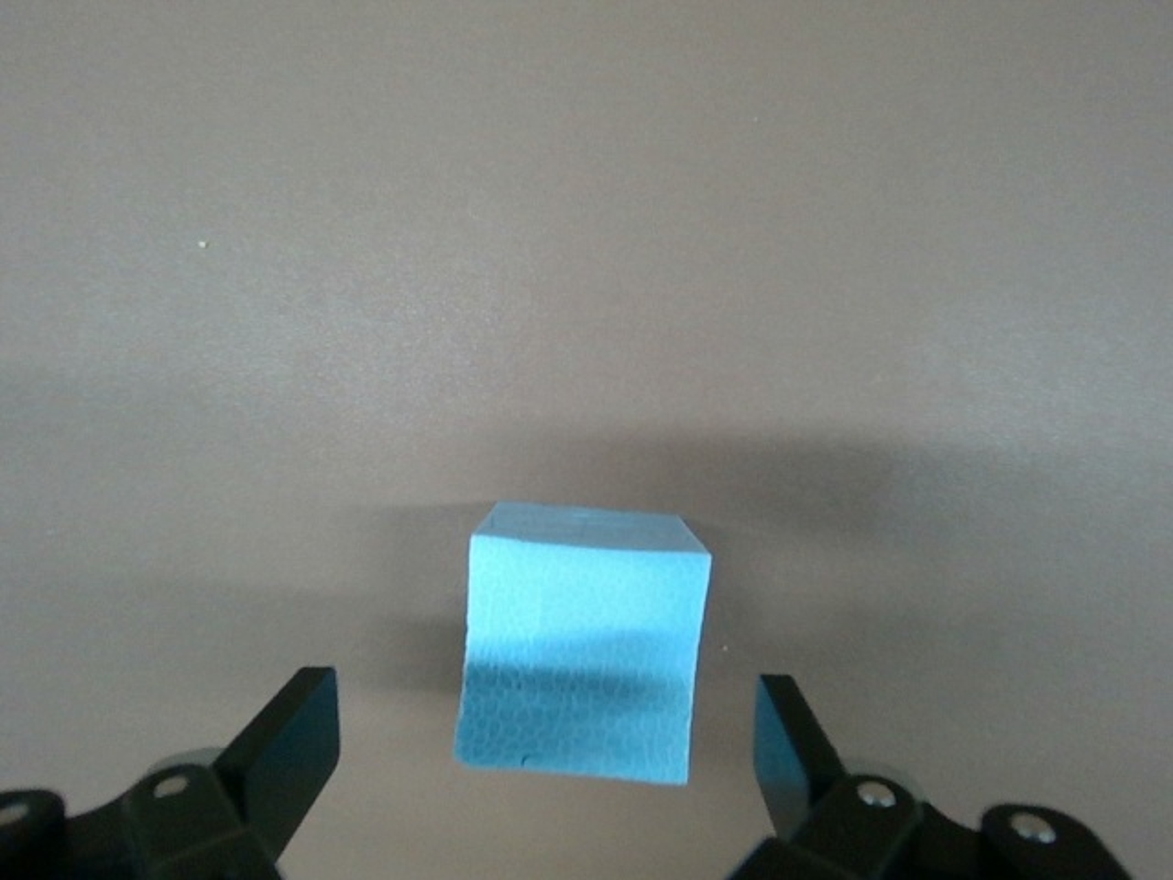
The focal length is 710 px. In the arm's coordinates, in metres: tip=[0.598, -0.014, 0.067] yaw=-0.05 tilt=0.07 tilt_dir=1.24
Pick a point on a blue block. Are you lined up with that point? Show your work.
Blue block: at (583, 642)
Going straight down, the gripper lands at: (547, 716)
Gap right in the picture: about 0.008 m
Gap up in the picture: about 0.019 m
Picture right, in the arm's axes = (cos(yaw), sin(yaw)) = (cos(-0.05), sin(-0.05)) = (0.999, -0.050)
Picture up, in the arm's axes = (-sin(yaw), cos(yaw)) = (0.050, 0.999)
Move = gap right * picture right + gap up * picture up = 0.008 * (0.999, -0.050) + 0.019 * (0.050, 0.999) = (0.009, 0.019) m
Target = tip + move = (0.598, -0.014) + (0.009, 0.019) = (0.607, 0.005) m
Distance to move = sqrt(0.009^2 + 0.019^2) = 0.021 m
Lined up (within 0.02 m)? 0.021 >= 0.02, so no
